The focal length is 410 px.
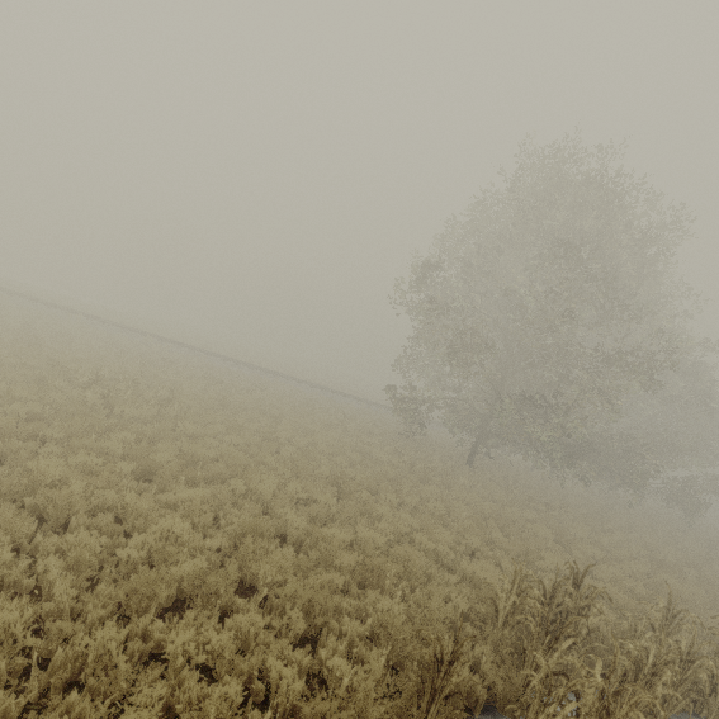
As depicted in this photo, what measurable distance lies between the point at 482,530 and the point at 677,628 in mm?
5476

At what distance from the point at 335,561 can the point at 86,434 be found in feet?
22.9

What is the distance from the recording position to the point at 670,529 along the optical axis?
2584 cm

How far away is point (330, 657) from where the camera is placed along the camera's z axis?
5783 mm

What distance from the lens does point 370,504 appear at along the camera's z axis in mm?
11445

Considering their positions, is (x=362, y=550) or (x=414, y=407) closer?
(x=362, y=550)

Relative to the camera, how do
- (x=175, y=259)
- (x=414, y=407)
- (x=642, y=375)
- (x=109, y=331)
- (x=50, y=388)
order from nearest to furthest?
(x=50, y=388)
(x=642, y=375)
(x=414, y=407)
(x=109, y=331)
(x=175, y=259)

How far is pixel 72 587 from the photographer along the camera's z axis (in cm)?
540

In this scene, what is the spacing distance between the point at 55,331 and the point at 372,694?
25.1 meters

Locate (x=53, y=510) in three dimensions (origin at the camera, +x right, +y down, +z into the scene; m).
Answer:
(-5.09, 2.51, 6.69)

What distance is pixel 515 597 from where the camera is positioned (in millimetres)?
7019

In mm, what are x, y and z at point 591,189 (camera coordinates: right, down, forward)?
(10069, -7391, 17723)

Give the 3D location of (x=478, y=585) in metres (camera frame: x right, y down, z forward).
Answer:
(2.74, 5.22, 9.58)

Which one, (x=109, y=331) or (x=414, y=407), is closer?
(x=414, y=407)

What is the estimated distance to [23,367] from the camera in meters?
13.7

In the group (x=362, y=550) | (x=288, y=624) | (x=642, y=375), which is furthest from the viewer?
(x=642, y=375)

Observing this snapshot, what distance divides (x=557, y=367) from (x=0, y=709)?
2173 cm

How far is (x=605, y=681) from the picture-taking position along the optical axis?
5.36 m

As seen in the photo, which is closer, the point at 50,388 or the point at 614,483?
the point at 50,388

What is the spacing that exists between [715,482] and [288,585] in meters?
33.6

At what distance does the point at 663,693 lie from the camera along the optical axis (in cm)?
640

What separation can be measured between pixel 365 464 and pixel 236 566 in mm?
9930

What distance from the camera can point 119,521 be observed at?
24.8 ft
